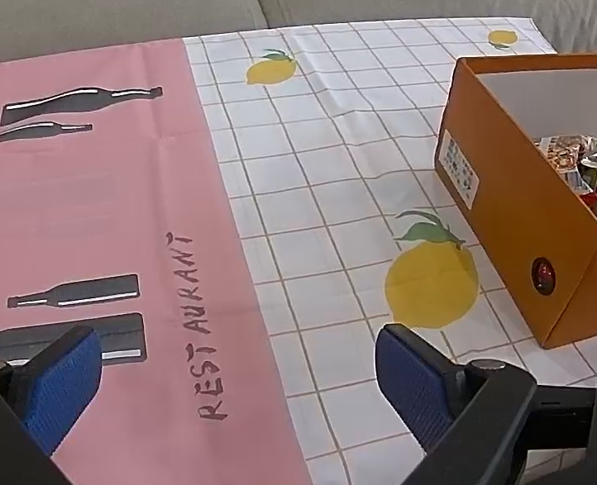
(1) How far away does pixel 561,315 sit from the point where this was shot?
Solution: approximately 39.9 cm
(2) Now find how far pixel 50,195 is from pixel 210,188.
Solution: approximately 14.2 cm
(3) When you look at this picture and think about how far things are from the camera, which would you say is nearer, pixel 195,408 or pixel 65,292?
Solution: pixel 195,408
